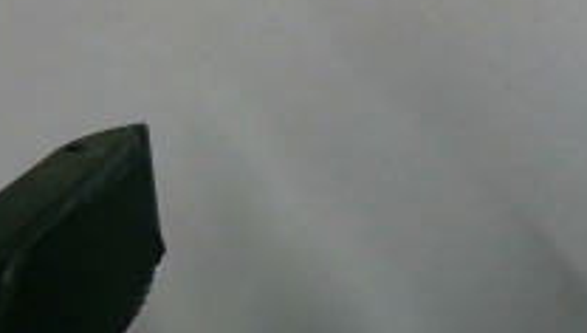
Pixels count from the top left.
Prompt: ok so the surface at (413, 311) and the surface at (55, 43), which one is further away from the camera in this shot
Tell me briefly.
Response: The surface at (55, 43).

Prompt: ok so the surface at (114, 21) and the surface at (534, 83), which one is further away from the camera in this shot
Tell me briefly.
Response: The surface at (114, 21).

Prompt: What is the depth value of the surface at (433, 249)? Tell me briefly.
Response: Depth: 131 mm.

